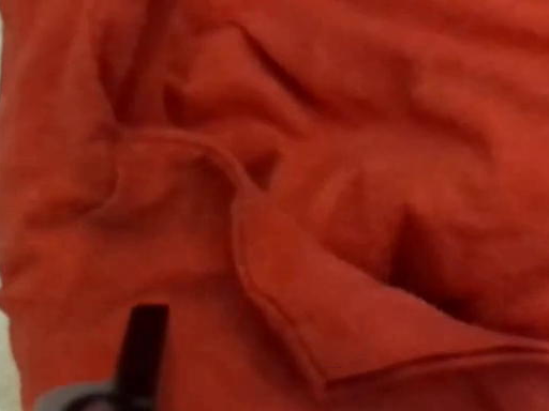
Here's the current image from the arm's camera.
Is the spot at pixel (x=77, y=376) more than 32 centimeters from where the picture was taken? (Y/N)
N
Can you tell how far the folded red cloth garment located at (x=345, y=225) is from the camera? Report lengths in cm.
Estimated at 19 centimeters.
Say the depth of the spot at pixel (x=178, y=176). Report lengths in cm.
18 centimeters or so.
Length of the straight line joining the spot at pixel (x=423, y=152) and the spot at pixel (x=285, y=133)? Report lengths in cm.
I'd say 4 centimeters.
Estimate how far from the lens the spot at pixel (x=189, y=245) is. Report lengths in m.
About 0.18 meters from the camera.
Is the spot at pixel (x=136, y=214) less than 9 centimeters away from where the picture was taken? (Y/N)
N
